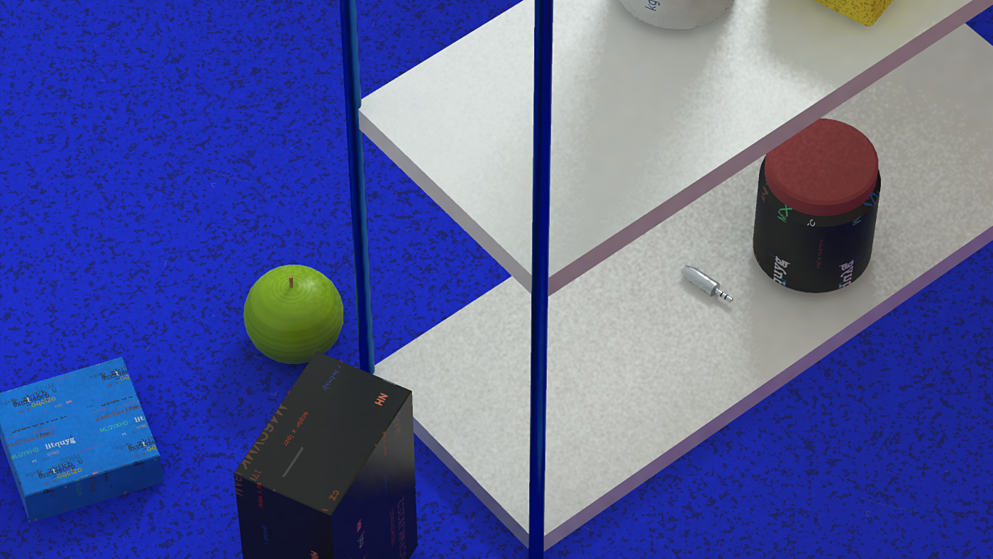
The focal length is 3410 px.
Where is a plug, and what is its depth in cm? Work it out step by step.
Position in the image: (703, 282)
Opposite edges: (682, 268), (732, 301)
Span in pixels = sqrt((732 - 682)**2 + (301 - 268)**2) = 60 px
True span ~ 4.0 cm
Distance from the camera = focal length * true span / span in pixels = 3410 * 4.0 / 60 = 227.3 cm
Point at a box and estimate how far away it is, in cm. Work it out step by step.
Position in the image: (77, 440)
Opposite edges: (58, 375), (96, 502)
Span in pixels = sqrt((96 - 58)**2 + (502 - 375)**2) = 133 px
True span ~ 8.7 cm
Distance from the camera = focal length * true span / span in pixels = 3410 * 8.7 / 133 = 223.1 cm
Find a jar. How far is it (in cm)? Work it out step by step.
Position in the image: (817, 208)
Opposite edges: (757, 199), (877, 211)
Span in pixels = sqrt((877 - 757)**2 + (211 - 199)**2) = 121 px
True span ~ 7.7 cm
Distance from the camera = focal length * true span / span in pixels = 3410 * 7.7 / 121 = 217.0 cm
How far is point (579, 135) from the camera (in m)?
1.961
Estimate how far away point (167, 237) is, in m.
2.272
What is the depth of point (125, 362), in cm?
220.9
